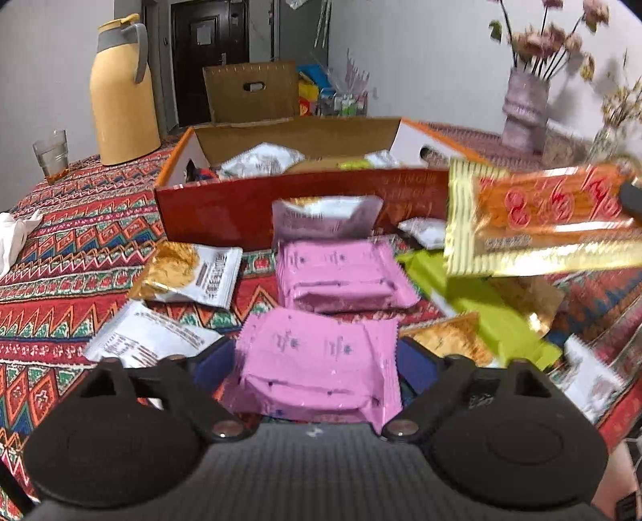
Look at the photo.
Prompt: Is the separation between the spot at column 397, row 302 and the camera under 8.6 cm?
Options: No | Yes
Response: No

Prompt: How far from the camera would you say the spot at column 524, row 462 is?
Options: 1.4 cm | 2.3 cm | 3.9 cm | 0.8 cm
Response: 3.9 cm

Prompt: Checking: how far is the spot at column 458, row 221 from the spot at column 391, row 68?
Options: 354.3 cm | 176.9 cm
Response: 176.9 cm

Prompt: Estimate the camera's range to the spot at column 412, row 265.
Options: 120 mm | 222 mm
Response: 222 mm

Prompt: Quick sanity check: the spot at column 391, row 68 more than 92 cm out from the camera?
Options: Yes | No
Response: Yes

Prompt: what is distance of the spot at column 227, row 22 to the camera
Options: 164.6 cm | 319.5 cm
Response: 319.5 cm

